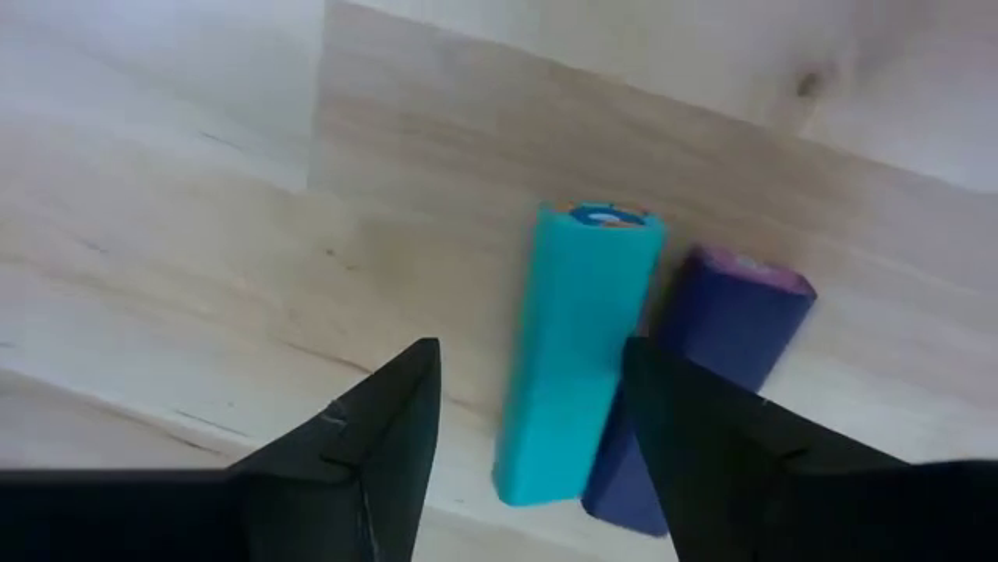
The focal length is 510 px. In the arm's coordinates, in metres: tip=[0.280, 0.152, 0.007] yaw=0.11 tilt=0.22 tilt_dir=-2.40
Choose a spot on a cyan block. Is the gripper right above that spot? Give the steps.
Cyan block: pixel (569, 352)
Where the gripper would land: (545, 359)
Offset right in the picture ≈ 0.005 m
Offset up in the picture ≈ 0.001 m
Picture right, in the arm's axes = (cos(yaw), sin(yaw)) = (cos(0.11), sin(0.11)) = (0.994, 0.110)
Picture up, in the arm's axes = (-sin(yaw), cos(yaw)) = (-0.110, 0.994)
Move = offset right * picture right + offset up * picture up = 0.005 * (0.994, 0.110) + 0.001 * (-0.110, 0.994) = (0.005, 0.002) m
New position = tip + move = (0.280, 0.152) + (0.005, 0.002) = (0.285, 0.154) m
Length of the move = sqrt(0.005^2 + 0.002^2) = 0.005 m
Lined up (within 0.02 m)? 0.005 < 0.02, so yes
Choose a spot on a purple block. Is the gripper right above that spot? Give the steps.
Purple block: pixel (721, 337)
Where the gripper would land: (545, 359)
Offset right in the picture ≈ 0.036 m
Offset up in the picture ≈ 0.006 m
Picture right, in the arm's axes = (cos(yaw), sin(yaw)) = (cos(0.11), sin(0.11)) = (0.994, 0.110)
Picture up, in the arm's axes = (-sin(yaw), cos(yaw)) = (-0.110, 0.994)
Move = offset right * picture right + offset up * picture up = 0.036 * (0.994, 0.110) + 0.006 * (-0.110, 0.994) = (0.035, 0.010) m
New position = tip + move = (0.280, 0.152) + (0.035, 0.010) = (0.315, 0.162) m
Length of the move = sqrt(0.035^2 + 0.010^2) = 0.036 m
Lined up (within 0.02 m)? 0.036 >= 0.02, so no
